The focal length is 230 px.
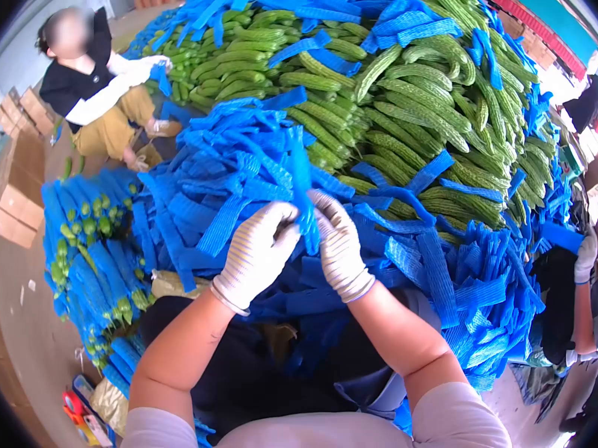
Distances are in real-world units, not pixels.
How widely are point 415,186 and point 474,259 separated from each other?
0.303m

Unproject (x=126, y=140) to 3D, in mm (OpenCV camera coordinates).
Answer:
(-706, -330, 694)

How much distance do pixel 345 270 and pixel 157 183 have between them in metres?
0.599

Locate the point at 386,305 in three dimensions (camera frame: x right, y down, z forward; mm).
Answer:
(120, 114, 288)

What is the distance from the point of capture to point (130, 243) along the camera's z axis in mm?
702

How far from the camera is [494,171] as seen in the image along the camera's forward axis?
550mm

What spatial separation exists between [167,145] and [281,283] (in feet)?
2.944

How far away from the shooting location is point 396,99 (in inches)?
24.25

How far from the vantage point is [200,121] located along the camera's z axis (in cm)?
56.6

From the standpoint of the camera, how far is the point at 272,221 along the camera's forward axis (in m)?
0.269

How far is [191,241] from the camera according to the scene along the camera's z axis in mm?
598

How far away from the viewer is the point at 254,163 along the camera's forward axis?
53.4 cm

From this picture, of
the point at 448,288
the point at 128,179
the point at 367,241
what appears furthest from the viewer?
the point at 128,179

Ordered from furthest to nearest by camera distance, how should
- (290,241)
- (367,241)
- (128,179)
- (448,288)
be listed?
(128,179)
(367,241)
(448,288)
(290,241)

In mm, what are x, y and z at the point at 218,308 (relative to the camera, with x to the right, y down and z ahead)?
(-93, 99, 244)

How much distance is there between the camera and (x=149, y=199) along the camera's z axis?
75.9 cm

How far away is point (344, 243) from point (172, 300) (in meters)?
0.326

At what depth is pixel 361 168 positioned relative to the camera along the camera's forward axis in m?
0.735

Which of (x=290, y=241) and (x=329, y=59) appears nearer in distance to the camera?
(x=290, y=241)

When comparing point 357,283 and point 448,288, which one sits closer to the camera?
point 357,283

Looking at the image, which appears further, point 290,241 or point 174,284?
point 174,284

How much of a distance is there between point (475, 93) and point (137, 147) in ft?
5.122

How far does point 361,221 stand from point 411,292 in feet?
0.873
